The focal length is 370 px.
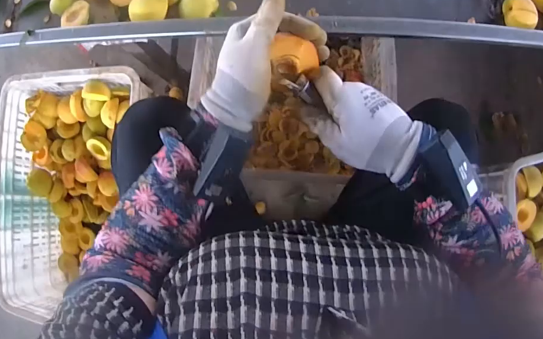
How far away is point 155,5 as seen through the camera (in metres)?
0.457

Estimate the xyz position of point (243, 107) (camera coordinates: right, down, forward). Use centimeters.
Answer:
(-2.6, -5.8, 33.7)

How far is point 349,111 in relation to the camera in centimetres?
32.9

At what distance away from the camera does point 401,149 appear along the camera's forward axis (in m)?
0.332

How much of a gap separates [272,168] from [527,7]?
1.871 ft

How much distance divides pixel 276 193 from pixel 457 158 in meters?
0.606

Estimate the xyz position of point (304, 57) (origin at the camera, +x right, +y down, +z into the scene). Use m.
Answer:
(0.033, -0.109, 0.348)

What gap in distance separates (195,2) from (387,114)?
30.3 centimetres

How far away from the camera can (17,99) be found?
0.665 meters

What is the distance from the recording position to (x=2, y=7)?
1.572ft

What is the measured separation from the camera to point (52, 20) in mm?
508

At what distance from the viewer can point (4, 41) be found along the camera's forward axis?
0.461 metres

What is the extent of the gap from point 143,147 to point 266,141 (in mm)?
340

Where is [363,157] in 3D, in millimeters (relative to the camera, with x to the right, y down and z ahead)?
(86, -9, 334)

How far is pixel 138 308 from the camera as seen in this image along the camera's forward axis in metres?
0.266

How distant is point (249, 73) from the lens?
32.1 centimetres

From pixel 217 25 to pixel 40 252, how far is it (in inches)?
28.20
